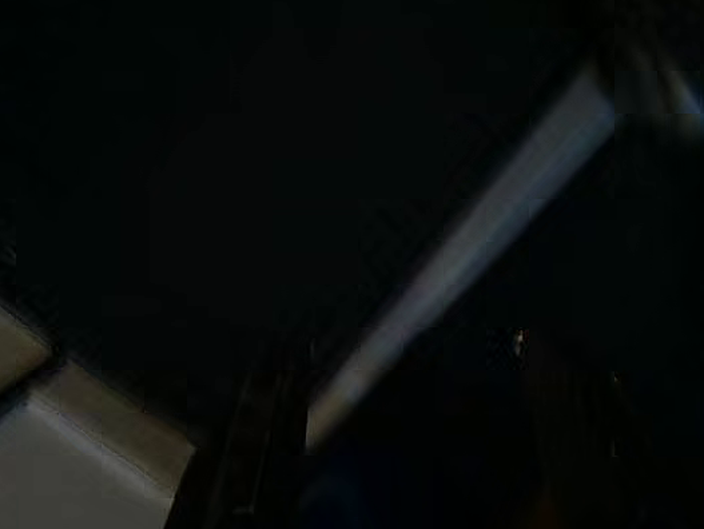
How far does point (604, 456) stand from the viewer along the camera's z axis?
75 mm

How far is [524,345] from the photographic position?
0.108 m

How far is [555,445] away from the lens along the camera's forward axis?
91mm

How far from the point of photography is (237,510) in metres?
0.067

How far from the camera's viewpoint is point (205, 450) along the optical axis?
7.5 centimetres

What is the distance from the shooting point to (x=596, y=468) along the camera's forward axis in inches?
3.03

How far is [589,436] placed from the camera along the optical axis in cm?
7.9
